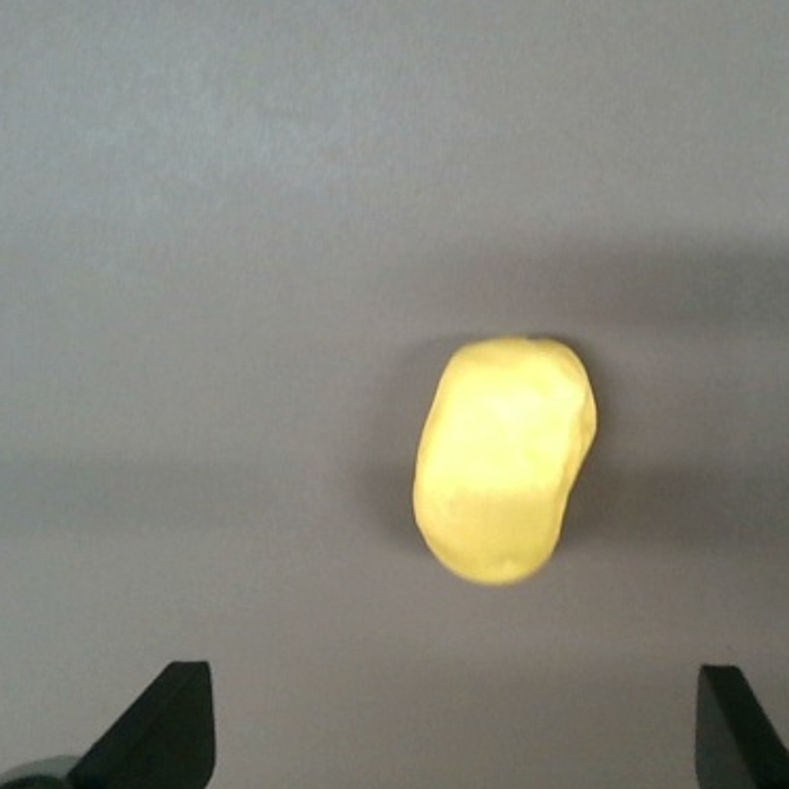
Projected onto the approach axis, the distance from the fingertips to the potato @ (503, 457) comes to 0.115 m.
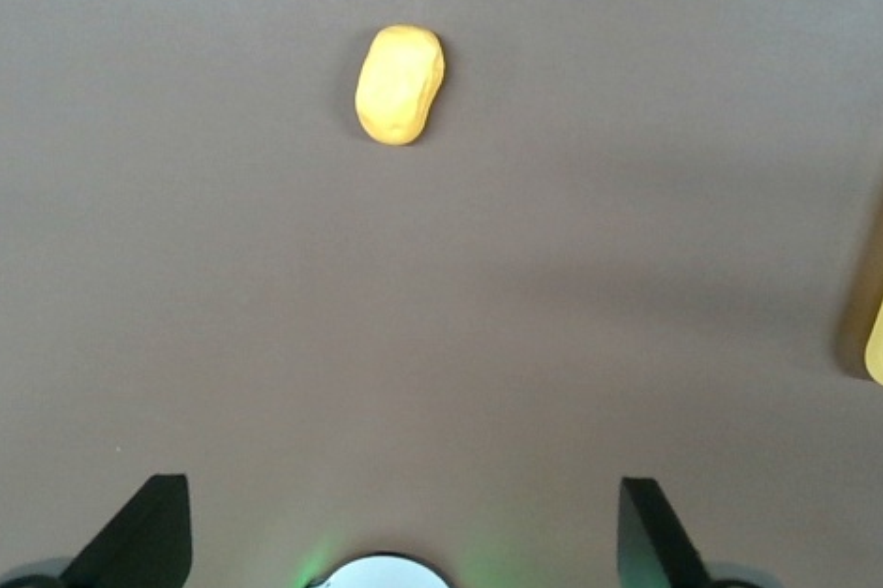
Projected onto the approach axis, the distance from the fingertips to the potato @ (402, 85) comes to 0.406 m.
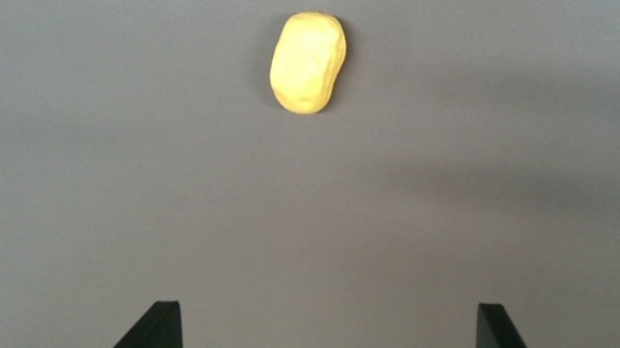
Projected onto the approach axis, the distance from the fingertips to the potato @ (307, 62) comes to 0.285 m.
